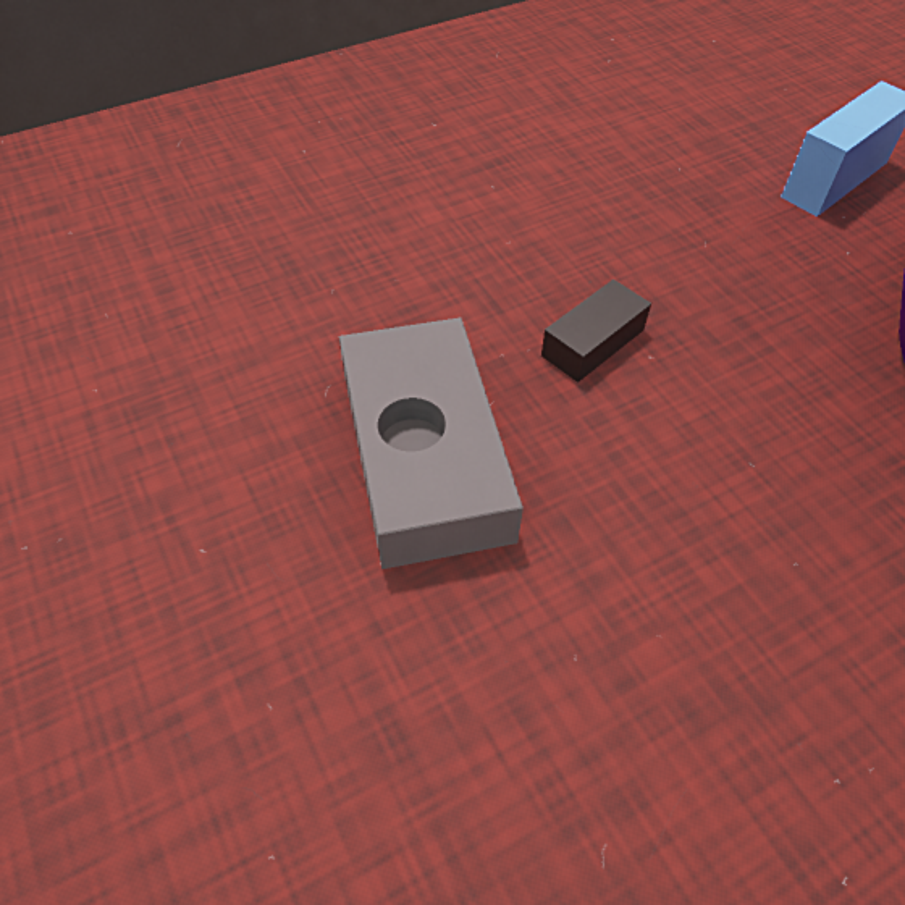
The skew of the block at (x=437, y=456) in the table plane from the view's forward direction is 13°.
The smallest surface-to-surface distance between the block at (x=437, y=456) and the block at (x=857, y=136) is 20 centimetres.
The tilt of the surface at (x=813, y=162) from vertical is 0°.
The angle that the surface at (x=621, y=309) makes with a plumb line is 90°.
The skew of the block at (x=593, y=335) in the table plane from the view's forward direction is 45°.
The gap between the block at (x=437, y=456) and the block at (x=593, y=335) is 3 centimetres.
